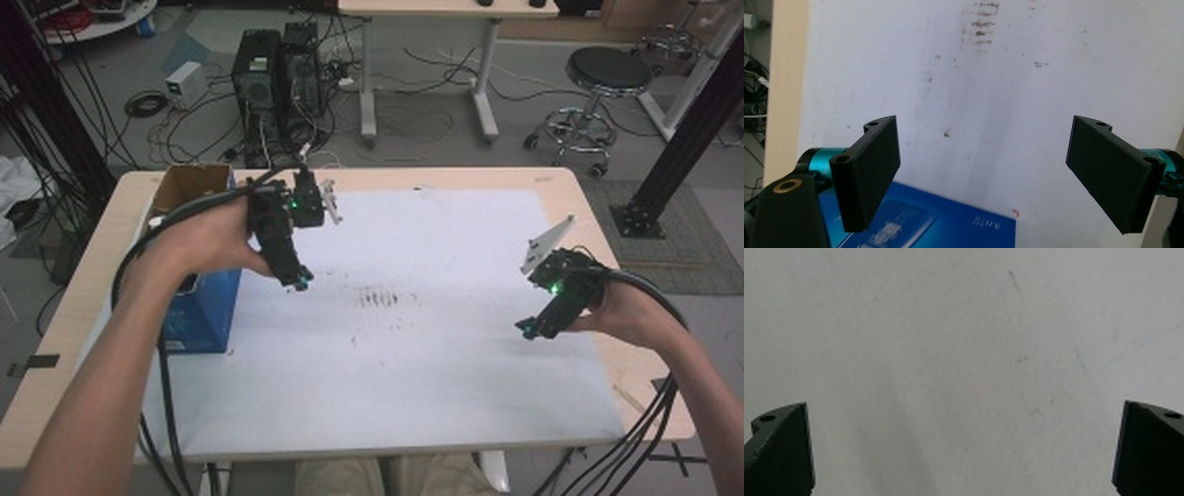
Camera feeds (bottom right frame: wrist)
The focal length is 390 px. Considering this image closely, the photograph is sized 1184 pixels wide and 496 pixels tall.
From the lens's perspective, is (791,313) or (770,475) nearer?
(770,475)

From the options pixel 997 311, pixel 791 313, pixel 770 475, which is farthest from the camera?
pixel 997 311

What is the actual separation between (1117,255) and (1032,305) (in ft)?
0.183

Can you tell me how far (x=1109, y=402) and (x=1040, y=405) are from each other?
3.8 centimetres

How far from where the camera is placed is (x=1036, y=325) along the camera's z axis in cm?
20.8

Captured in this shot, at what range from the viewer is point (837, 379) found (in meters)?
0.183

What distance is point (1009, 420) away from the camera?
0.649ft

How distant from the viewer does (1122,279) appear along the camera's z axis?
0.726 ft

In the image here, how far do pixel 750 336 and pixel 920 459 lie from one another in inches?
3.97

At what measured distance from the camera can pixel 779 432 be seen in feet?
0.262

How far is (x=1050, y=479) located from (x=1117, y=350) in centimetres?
7.6

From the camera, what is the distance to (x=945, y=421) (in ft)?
0.626

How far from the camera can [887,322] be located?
192mm

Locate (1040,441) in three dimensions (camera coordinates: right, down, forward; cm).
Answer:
(3.8, 3.5, 19.9)

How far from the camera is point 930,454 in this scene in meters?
0.187

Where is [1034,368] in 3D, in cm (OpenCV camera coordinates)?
(3.5, -0.2, 20.4)

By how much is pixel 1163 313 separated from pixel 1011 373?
3.62 inches

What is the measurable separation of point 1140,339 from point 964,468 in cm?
11.6

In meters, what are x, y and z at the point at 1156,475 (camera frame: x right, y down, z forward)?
(0.043, 0.023, 0.091)

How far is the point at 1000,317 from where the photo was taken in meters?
0.204

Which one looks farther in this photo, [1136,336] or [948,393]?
[1136,336]

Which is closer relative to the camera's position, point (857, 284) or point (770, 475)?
point (770, 475)

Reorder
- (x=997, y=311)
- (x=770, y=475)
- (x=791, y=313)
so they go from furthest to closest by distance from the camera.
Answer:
(x=997, y=311), (x=791, y=313), (x=770, y=475)
